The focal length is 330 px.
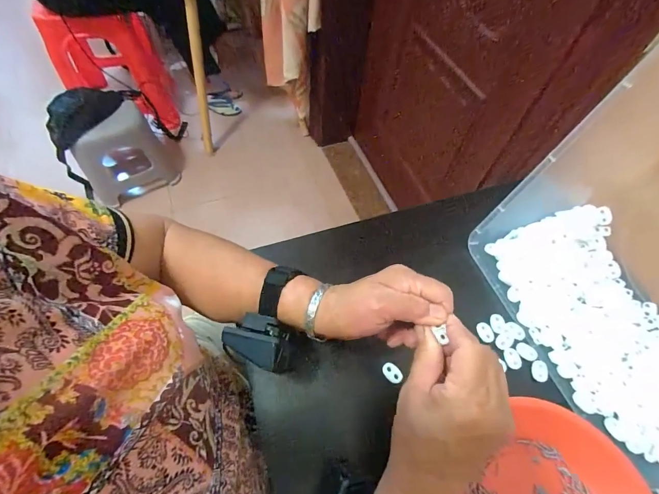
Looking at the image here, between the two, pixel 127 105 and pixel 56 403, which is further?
pixel 127 105

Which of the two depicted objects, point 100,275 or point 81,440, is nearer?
point 81,440

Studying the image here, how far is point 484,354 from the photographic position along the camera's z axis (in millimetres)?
232

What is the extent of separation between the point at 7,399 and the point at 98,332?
0.06 m

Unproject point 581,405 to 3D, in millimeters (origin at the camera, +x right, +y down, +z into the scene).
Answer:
(258, 163, 336)

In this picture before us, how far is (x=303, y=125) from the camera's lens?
1651mm

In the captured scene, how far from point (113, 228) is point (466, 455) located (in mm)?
320

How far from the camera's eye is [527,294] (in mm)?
395

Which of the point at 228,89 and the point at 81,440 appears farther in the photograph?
the point at 228,89

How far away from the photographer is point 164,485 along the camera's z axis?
20.0cm

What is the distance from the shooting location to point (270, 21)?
1.16m

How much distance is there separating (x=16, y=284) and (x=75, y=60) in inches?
55.78

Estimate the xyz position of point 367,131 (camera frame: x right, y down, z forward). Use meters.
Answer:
(0.183, -0.550, 1.589)

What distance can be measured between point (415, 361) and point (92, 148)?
144.4 cm

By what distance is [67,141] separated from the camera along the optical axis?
1.18 m

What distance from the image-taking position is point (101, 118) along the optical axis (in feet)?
3.94

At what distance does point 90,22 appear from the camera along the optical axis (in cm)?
115.7

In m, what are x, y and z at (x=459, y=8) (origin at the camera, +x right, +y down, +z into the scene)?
(0.369, -0.675, 0.948)

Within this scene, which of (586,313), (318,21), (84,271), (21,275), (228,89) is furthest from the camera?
(228,89)

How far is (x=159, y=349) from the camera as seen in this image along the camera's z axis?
9.66 inches

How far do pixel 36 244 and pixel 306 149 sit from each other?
5.204 feet

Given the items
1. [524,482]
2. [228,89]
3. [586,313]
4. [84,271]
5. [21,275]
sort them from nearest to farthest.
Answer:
[21,275] → [84,271] → [524,482] → [586,313] → [228,89]

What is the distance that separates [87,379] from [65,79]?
1502 millimetres
